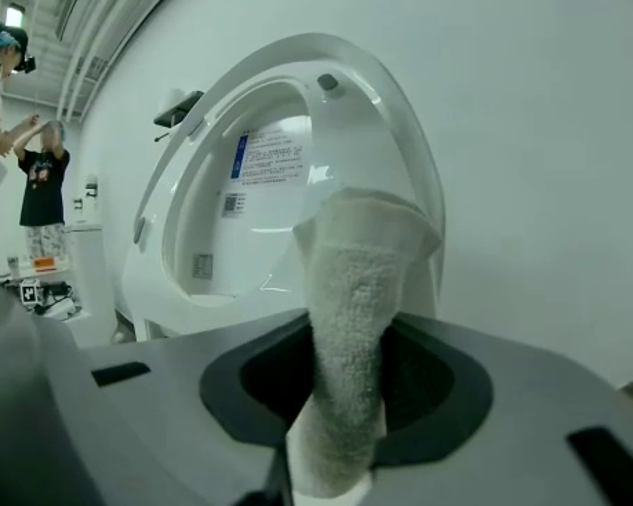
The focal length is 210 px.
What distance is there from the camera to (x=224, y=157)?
0.32m

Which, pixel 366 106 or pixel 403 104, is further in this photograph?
pixel 366 106

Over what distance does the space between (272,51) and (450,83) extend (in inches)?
14.43

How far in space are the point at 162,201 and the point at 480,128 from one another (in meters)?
0.56

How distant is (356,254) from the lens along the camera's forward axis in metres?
0.09

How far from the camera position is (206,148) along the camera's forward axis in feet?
0.91

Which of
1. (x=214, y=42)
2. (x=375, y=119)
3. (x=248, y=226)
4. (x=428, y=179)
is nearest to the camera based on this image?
(x=428, y=179)

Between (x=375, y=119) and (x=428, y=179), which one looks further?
(x=375, y=119)

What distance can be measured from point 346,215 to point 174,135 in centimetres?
38.4

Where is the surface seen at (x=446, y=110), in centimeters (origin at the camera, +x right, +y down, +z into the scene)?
(25.3, -27.1, 29.8)

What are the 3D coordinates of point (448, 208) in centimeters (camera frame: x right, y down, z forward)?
(25.0, -7.6, 34.1)

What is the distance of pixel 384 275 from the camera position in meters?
0.09

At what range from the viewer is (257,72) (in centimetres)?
30.8

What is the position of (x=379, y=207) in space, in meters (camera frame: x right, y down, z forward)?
(0.029, -0.020, 0.091)

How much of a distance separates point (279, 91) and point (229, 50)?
56.9 cm

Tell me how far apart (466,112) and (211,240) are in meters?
0.52

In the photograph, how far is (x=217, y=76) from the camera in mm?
534

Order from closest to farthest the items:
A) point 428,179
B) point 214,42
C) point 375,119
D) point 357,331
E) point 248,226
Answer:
1. point 357,331
2. point 428,179
3. point 375,119
4. point 248,226
5. point 214,42

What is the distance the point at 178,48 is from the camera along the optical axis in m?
0.66

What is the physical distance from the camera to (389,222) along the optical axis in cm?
9.0

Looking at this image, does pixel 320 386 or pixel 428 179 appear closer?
pixel 320 386

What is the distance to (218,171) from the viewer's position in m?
0.33

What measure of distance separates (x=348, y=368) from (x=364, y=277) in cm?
3.8
